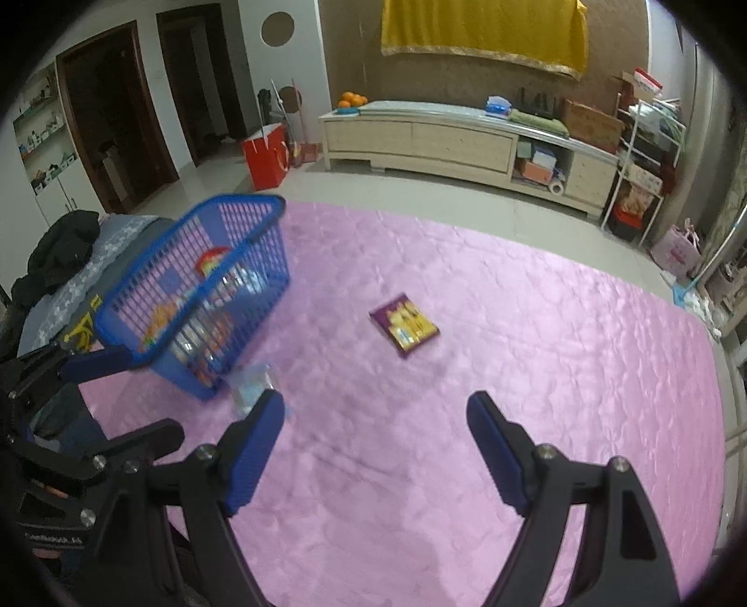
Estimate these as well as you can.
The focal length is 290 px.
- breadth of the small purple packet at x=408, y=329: 4.8 cm
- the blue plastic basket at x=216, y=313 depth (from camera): 25.2 cm
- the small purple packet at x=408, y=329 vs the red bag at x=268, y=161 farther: the red bag
